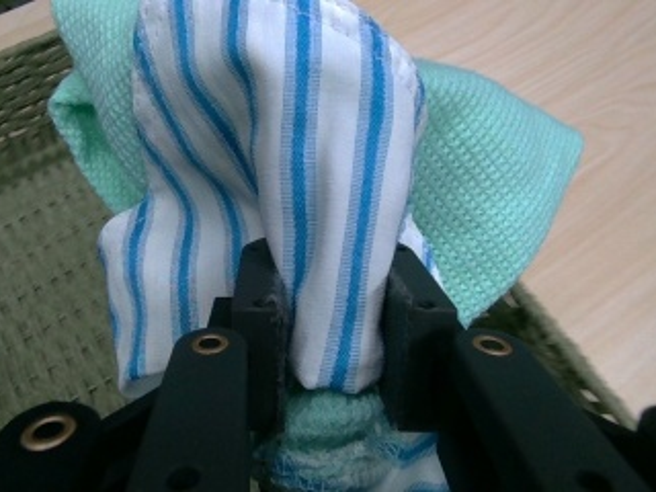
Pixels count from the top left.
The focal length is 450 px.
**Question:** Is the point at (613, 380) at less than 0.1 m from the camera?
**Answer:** No.

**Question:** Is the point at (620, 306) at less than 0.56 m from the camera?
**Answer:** Yes.

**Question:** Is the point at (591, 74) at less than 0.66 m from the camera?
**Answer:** Yes.

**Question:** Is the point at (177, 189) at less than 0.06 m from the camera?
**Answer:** No.

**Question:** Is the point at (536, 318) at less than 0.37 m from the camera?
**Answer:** Yes.

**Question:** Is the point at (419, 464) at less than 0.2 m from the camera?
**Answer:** Yes.

